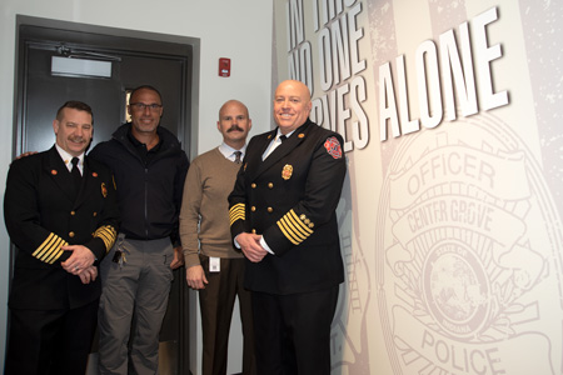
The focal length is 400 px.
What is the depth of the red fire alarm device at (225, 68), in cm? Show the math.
Opposite edges: (225, 57), (224, 77)
Real size ≈ 14.5 cm
Size in the image = √((225 - 224)² + (77 - 57)²) = 20 px
Depth = focal length × real size / size in the image = 400 × 14.5 / 20 = 290.0 cm
